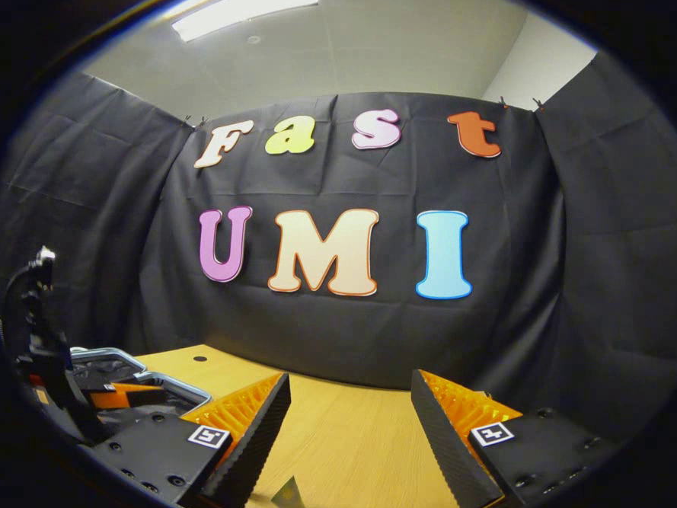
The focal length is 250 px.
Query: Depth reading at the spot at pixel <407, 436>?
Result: 15.4 inches
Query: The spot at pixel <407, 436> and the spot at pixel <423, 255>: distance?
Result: 22.7 inches
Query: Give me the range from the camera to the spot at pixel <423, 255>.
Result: 28.1 inches
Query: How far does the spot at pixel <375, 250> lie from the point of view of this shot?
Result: 29.5 inches
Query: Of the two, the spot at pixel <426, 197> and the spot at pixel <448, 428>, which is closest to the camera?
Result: The spot at pixel <448, 428>
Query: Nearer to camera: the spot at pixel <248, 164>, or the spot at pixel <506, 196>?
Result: The spot at pixel <506, 196>
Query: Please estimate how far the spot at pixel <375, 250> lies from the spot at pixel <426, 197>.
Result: 10.4 inches
